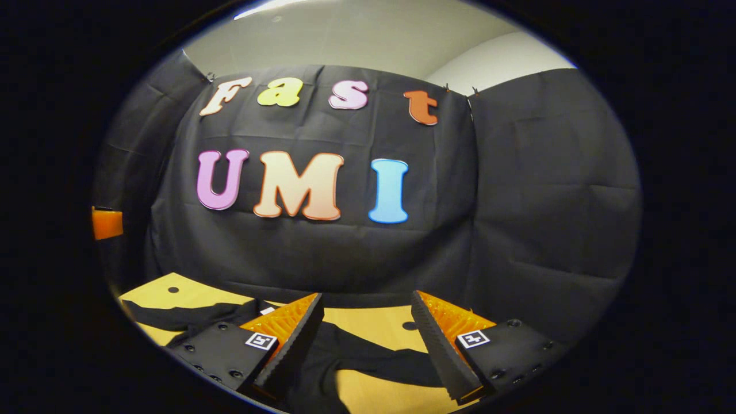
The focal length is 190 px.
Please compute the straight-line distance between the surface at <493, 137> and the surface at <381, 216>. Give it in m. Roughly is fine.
0.82 metres

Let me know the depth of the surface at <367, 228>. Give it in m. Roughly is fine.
0.81 metres

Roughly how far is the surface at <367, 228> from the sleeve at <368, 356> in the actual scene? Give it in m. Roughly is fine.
0.58 metres

